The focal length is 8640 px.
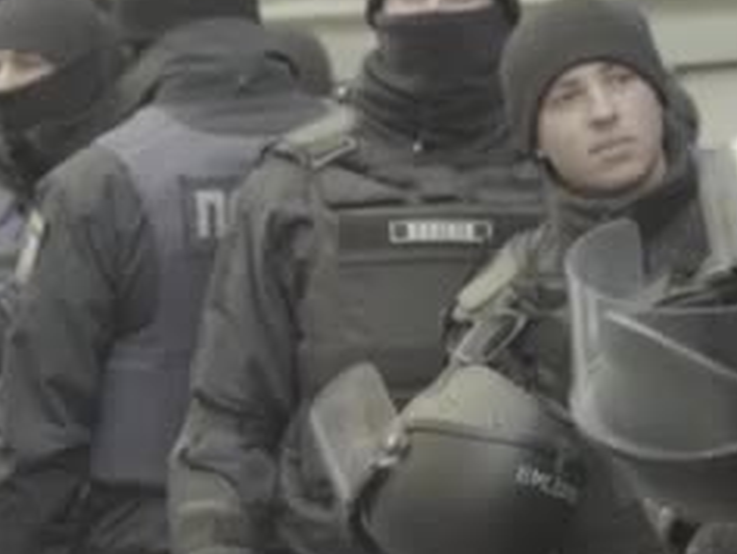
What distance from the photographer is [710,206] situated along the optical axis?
500 inches

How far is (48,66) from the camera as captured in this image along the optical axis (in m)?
17.9

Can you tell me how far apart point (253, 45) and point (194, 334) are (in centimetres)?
84

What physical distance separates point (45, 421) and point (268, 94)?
101cm

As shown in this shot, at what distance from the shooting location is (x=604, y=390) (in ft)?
37.5

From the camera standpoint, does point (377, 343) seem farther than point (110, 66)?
No

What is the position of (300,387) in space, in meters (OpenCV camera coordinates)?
(-0.12, 0.19, 14.92)

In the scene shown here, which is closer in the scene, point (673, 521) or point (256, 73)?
point (673, 521)

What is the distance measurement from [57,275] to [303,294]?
106cm

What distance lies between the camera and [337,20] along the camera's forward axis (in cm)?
2157

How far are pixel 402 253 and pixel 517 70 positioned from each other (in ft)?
3.27

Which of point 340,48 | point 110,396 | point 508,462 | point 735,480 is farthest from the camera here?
point 340,48

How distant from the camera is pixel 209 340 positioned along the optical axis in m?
14.9

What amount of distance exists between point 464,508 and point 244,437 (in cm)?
152

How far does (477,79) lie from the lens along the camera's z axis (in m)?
15.0

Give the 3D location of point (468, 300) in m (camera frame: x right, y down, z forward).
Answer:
(0.16, 0.04, 13.94)

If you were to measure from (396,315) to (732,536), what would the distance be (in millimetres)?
2471

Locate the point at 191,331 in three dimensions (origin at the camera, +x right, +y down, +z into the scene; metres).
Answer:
(-0.33, 0.10, 15.95)

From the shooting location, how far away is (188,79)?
1640 cm

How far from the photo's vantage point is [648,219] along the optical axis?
13.6 metres

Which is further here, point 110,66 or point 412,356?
point 110,66

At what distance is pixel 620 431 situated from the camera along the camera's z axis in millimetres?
11292

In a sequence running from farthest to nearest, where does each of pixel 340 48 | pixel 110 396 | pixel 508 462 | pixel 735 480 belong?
pixel 340 48
pixel 110 396
pixel 508 462
pixel 735 480
